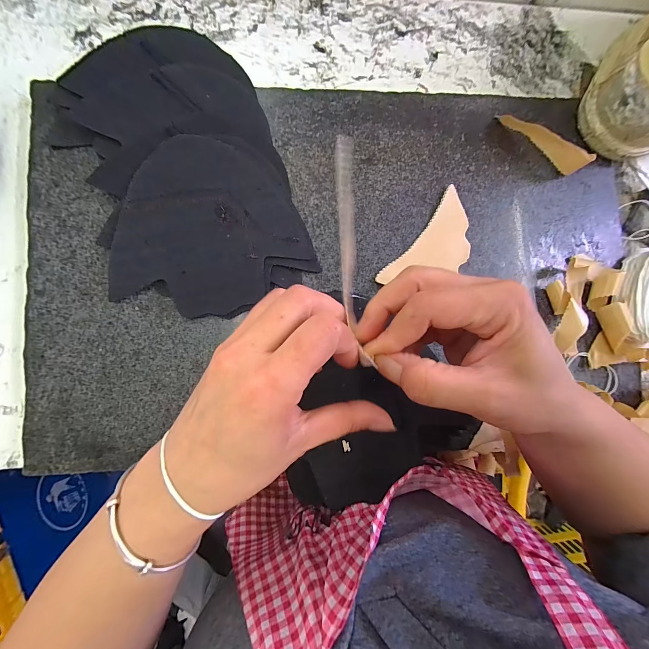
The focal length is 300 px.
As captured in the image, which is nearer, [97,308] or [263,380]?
[263,380]

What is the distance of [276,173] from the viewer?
0.305 meters

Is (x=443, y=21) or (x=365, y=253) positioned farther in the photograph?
(x=443, y=21)

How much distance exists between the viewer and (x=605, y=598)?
0.172 m

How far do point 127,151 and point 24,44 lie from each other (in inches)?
7.44

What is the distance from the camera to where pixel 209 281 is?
291 mm

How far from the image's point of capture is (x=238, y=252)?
29.4 centimetres

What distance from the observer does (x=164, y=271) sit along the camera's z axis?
0.938 ft

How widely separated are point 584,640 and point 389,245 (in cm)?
30.0

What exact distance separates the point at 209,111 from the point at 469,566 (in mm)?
432

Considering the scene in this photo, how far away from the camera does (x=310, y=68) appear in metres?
0.354

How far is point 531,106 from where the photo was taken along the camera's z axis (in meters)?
0.360

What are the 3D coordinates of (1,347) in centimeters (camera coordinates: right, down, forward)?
(-31.2, 2.3, 29.0)

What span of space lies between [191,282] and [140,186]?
3.99 inches

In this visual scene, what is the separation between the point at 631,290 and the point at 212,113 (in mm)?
482

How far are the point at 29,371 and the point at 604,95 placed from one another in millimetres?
657

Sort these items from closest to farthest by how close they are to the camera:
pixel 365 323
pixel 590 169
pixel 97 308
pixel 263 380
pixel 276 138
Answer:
pixel 263 380 < pixel 365 323 < pixel 97 308 < pixel 276 138 < pixel 590 169

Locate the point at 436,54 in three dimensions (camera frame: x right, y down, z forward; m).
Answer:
(0.140, -0.336, 0.374)

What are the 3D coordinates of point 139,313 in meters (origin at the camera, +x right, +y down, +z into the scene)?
(-0.179, -0.010, 0.289)

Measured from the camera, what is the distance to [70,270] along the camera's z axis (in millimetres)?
285

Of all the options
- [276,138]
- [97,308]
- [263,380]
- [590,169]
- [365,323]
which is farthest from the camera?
[590,169]

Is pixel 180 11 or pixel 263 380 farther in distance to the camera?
pixel 180 11

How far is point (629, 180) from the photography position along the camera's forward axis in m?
0.385
